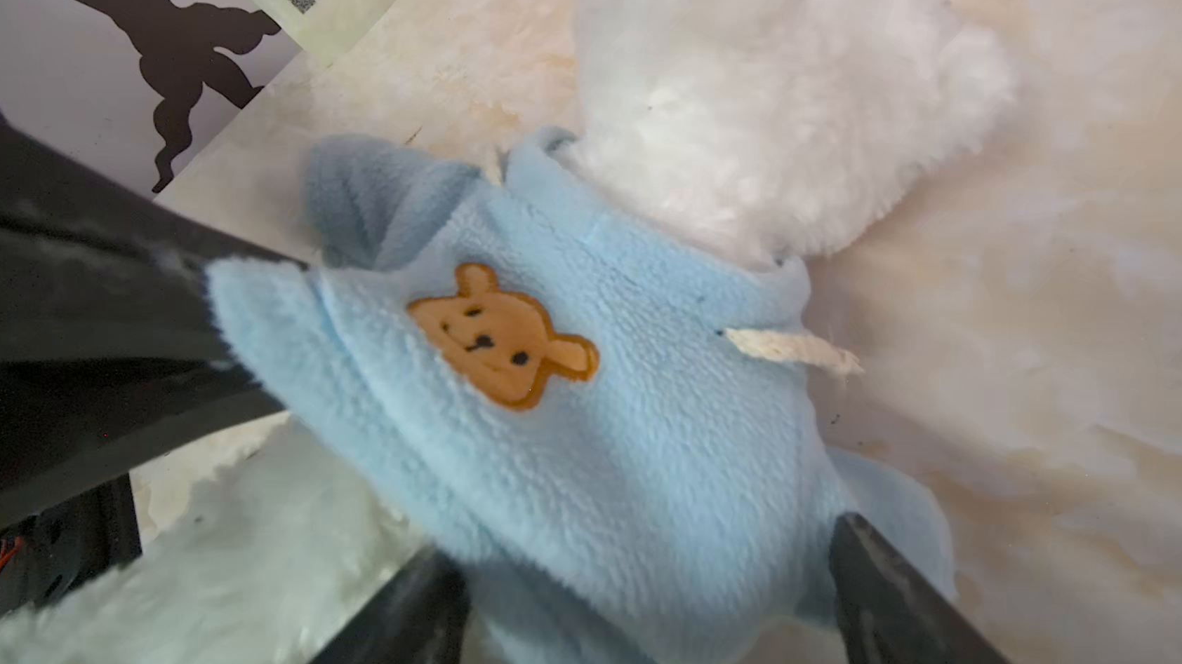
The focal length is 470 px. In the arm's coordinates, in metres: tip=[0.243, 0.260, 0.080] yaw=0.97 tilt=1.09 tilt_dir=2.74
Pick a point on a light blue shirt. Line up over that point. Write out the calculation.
Light blue shirt: pixel (579, 442)
Going straight down, the gripper lands at: (644, 542)
Gap right in the picture ≈ -0.005 m
Gap up in the picture ≈ 0.014 m
Picture right, in the arm's axes = (cos(yaw), sin(yaw)) = (cos(0.97), sin(0.97)) = (0.565, 0.825)
Picture up, in the arm's axes = (-sin(yaw), cos(yaw)) = (-0.825, 0.565)
Move = gap right × picture right + gap up × picture up = -0.005 × (0.565, 0.825) + 0.014 × (-0.825, 0.565) = (-0.014, 0.004) m
Goal = tip + move = (0.243, 0.260) + (-0.014, 0.004) = (0.229, 0.264) m
Distance to move = √((-0.014)² + 0.004²) = 0.015 m
Lined up already (within 0.02 m)? 0.015 < 0.02, so yes
